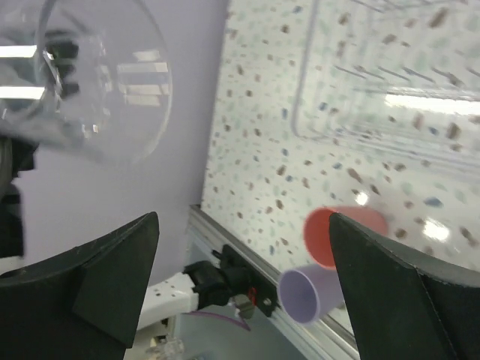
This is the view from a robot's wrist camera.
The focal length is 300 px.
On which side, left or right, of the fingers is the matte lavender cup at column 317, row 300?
Right.

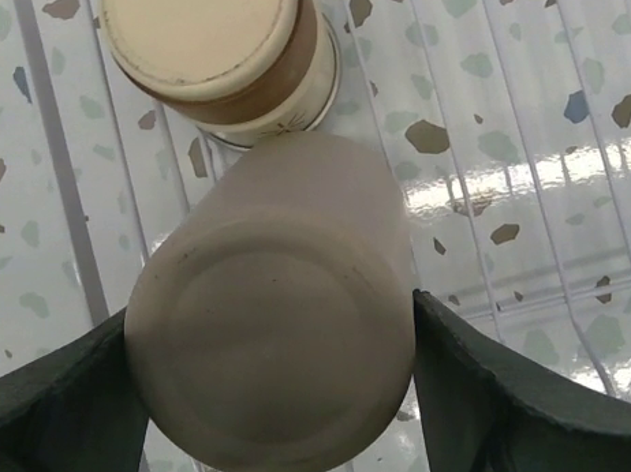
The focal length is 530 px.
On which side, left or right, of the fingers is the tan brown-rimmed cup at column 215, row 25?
Left.

